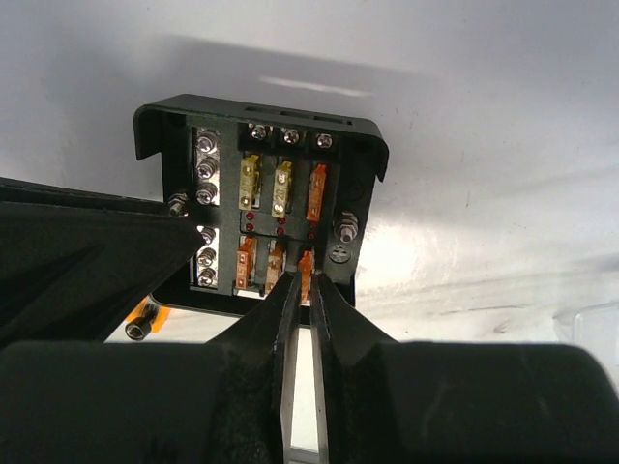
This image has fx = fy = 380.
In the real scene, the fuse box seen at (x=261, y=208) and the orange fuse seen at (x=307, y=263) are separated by 0.029 meters, point to point.
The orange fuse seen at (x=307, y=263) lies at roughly 0.155 meters from the camera.
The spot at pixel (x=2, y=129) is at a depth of 0.169 meters.
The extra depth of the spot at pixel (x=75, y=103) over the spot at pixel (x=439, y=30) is 0.024 meters.
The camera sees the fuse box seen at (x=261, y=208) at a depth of 0.148 meters.
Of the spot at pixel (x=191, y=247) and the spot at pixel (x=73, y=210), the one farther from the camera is the spot at pixel (x=191, y=247).
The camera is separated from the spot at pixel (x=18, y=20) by 0.148 meters.
